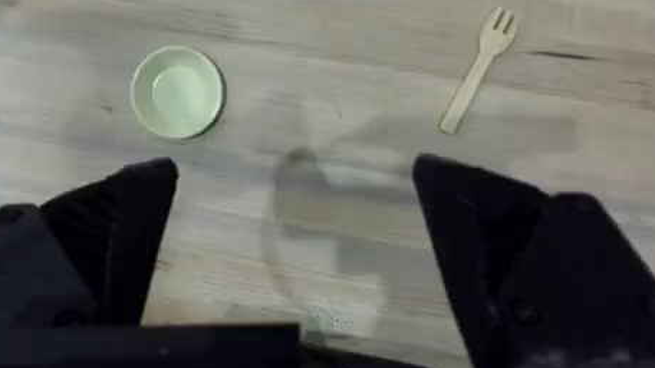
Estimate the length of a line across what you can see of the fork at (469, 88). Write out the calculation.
Real size ≈ 11.4 cm
Edges: (448, 133), (509, 9)
Apparent size = √((509 - 448)² + (133 - 9)²) = 138 px
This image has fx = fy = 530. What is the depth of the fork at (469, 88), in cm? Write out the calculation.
Depth = focal length · real size / apparent size = 530 · 11.4 / 138 = 43.8 cm
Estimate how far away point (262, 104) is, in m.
0.452
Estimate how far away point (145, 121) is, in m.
0.448
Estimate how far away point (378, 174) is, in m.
0.443
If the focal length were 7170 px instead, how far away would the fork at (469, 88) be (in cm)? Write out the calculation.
Depth = focal length · real size / apparent size = 7170 · 11.4 / 138 = 592.3 cm
